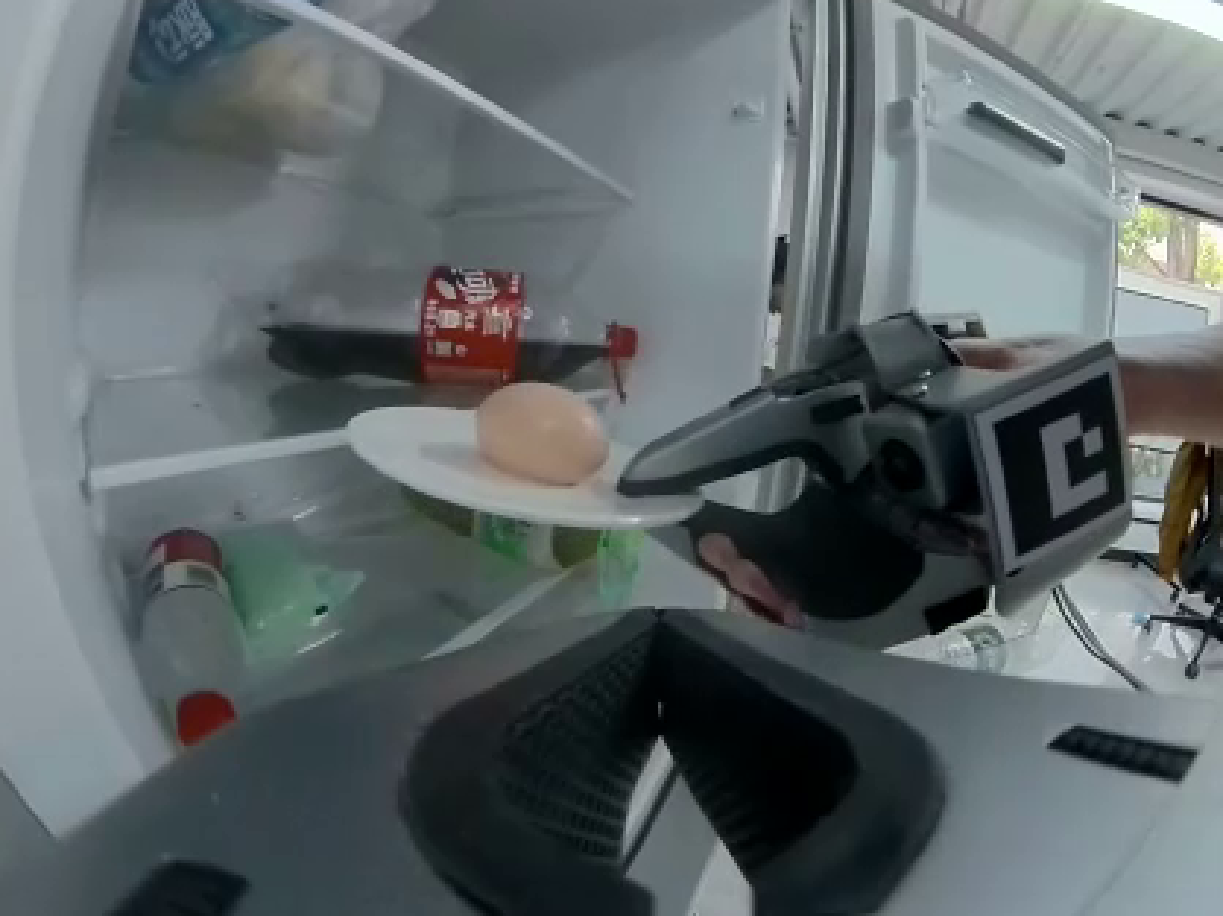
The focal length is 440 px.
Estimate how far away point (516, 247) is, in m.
0.483
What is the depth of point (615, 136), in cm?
42.6
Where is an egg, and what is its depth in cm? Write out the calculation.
Location: (542, 434)
Endpoints: (476, 425), (610, 442)
Size in the image = sqrt((610 - 476)^2 + (442 - 425)^2) = 135 px
Physical size ≈ 5.5 cm
Distance from the camera = focal length * physical size / size in the image = 440 * 5.5 / 135 = 17.9 cm
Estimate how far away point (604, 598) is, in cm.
37.4
